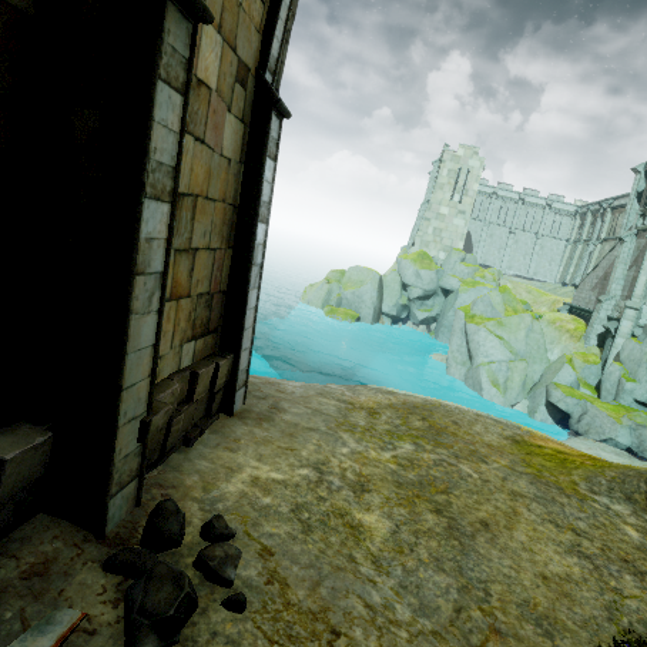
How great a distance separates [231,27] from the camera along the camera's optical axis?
6.37m

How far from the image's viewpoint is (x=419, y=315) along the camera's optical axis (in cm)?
5040

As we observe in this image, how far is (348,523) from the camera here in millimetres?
6769

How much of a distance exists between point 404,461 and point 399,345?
3775 cm

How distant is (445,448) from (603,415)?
60.8 ft

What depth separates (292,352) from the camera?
47.0m

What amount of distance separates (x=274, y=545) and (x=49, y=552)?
2347 mm

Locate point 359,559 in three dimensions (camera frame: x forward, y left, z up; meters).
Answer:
(6.16, -0.48, -2.94)

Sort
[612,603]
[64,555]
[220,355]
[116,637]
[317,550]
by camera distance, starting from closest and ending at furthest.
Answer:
[116,637] < [64,555] < [317,550] < [612,603] < [220,355]

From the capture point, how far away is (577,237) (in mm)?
59390

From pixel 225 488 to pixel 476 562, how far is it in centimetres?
359

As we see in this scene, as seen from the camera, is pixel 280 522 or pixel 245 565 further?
pixel 280 522

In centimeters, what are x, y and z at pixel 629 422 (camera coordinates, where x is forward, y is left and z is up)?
(2266, -1510, -474)

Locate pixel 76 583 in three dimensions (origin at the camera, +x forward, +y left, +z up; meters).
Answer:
(4.55, 2.24, -2.33)

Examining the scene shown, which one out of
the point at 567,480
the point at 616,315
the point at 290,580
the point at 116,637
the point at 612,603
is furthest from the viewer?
the point at 616,315

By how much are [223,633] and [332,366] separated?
3726 cm

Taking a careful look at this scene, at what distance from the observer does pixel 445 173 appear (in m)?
50.4

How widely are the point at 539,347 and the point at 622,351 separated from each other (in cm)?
540

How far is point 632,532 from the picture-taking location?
811 cm

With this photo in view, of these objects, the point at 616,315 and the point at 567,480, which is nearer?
the point at 567,480

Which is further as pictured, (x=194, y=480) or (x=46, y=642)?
(x=194, y=480)

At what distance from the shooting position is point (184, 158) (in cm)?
589

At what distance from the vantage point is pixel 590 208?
184ft
